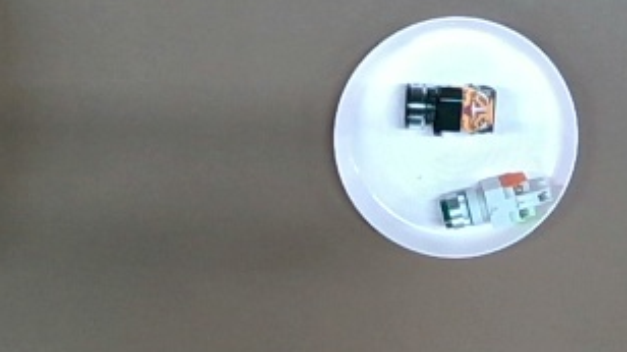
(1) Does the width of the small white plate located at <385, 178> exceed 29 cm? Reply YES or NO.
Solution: NO
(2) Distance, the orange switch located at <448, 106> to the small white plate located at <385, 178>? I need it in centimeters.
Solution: Around 7.6 cm, point to point.
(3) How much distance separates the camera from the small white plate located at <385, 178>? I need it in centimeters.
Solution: That's 61.5 cm.
